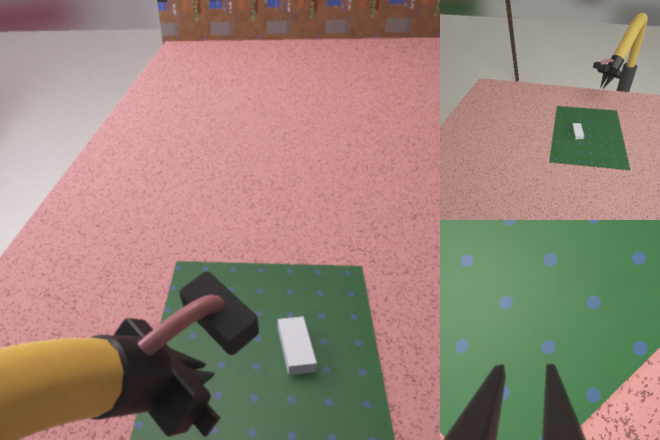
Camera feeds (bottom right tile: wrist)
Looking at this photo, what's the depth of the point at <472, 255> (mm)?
251 mm.
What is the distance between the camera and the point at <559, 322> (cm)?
23.6 cm.
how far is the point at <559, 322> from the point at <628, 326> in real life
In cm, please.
4.9 cm.
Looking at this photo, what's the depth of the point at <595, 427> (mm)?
229 mm.
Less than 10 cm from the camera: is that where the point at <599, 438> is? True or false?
False.
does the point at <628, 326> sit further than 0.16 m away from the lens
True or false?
True.
